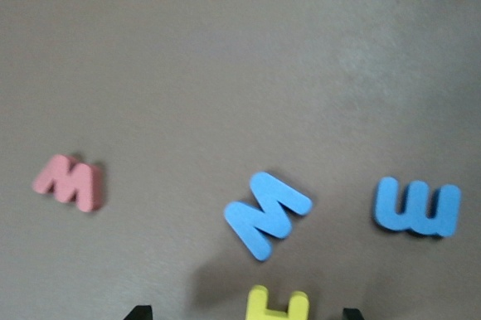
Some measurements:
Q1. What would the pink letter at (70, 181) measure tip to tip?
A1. 3.4 cm

